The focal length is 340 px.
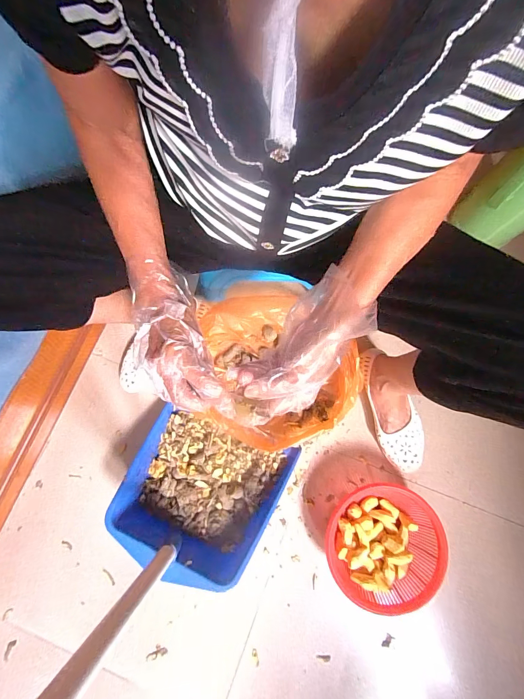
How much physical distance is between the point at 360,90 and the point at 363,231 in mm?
180

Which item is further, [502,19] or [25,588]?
[25,588]

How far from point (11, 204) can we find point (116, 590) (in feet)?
2.09

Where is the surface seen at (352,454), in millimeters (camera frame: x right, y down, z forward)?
(175, 204, 656)

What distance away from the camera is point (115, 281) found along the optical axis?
18.66 inches

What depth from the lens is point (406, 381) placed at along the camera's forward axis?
1.724 ft

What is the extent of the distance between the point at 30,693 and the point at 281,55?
0.93m

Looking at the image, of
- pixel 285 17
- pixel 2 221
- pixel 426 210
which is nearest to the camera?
pixel 285 17

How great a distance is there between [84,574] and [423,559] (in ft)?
1.96

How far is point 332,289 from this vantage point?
352mm

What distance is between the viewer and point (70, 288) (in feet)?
1.46

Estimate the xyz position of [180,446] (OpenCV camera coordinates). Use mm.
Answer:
(-153, 183, 638)

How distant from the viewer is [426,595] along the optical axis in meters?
0.52

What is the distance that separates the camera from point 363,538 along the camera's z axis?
1.939 ft

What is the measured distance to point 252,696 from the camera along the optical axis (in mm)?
574

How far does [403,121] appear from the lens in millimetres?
213

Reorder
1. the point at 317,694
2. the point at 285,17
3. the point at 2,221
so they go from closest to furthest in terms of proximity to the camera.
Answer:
the point at 285,17 → the point at 2,221 → the point at 317,694

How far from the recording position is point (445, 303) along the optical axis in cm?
35.4

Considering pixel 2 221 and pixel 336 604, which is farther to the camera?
pixel 336 604

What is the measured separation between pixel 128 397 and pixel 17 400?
18.0 cm

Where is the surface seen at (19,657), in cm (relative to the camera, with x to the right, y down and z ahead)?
(-41.9, 53.3, 58.6)

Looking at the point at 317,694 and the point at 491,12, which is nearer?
the point at 491,12

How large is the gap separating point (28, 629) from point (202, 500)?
371mm
